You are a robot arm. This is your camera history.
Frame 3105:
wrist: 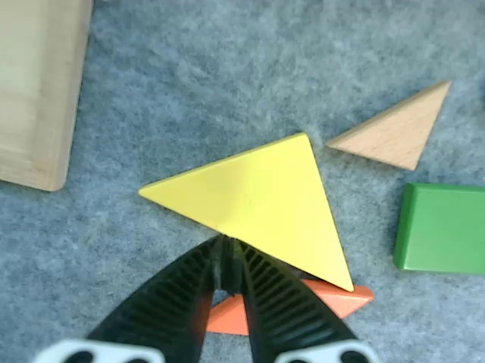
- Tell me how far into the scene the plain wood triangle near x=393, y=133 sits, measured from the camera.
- 0.12 m
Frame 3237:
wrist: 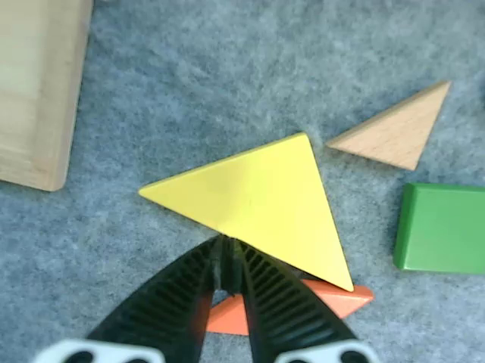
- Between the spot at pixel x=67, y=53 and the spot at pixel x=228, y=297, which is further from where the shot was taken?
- the spot at pixel x=228, y=297
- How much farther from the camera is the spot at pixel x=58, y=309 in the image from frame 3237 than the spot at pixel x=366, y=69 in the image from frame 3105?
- 0.02 m
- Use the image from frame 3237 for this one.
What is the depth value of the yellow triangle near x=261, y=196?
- 0.13 m
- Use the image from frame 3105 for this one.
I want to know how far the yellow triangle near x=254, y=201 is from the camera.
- 0.13 m
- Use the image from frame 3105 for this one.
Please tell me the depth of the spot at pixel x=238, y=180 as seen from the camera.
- 0.13 m
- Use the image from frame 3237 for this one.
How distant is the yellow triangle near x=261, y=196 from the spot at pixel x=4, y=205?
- 0.11 m
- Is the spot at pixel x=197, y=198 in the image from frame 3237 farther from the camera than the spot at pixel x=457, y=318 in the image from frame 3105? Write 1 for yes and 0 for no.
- 0
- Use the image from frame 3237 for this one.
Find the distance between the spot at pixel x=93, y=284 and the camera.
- 0.15 m
